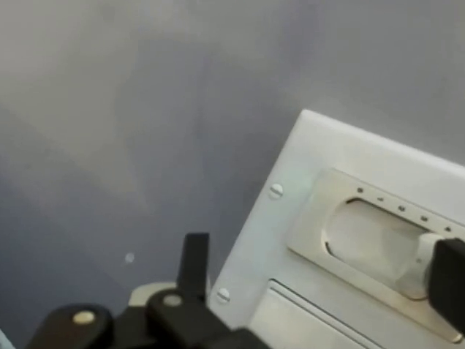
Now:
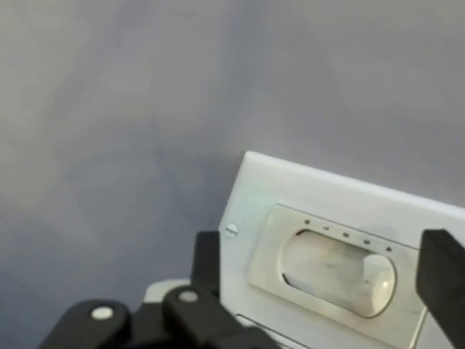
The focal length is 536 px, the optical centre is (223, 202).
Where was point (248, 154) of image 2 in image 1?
[304, 112]
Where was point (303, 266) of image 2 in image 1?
[349, 237]
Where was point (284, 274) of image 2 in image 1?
[328, 242]
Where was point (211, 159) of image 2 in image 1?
[264, 115]
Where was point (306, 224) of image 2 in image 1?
[359, 192]
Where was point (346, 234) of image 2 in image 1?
[402, 208]
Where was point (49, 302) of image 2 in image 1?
[82, 245]
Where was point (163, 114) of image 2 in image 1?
[219, 63]
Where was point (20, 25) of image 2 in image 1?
out of view
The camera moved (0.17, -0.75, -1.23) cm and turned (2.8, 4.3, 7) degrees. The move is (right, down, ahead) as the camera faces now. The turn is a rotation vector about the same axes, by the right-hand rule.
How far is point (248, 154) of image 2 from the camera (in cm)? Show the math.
In image 1: (304, 112)
Lens distortion: small
Corrected for the turn = (304, 112) rotated by (-2.8, -4.3, -7) degrees = (253, 133)
Parallax in y = 133 − 154 = -21 px
Pixels from centre = 133 − 202 = -69 px
Depth = (focal length × move down − pixels from centre × move ahead) ÷ parallax = (536 × (-0.75) − (-69) × (-1.23)) ÷ (-21) = (-402 − 84.87) ÷ (-21) = -486.87 ÷ (-21) = 23.2 cm
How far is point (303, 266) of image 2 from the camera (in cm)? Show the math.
In image 1: (349, 237)
Lens distortion: small
Corrected for the turn = (349, 237) rotated by (-2.8, -4.3, -7) degrees = (313, 250)
Parallax in y = 250 − 266 = -16 px
Pixels from centre = 250 − 202 = 48 px
Depth = (focal length × move down − pixels from centre × move ahead) ÷ parallax = (536 × (-0.75) − 48 × (-1.23)) ÷ (-16) = (-402 − (-59.04)) ÷ (-16) = -342.96 ÷ (-16) = 21.4 cm
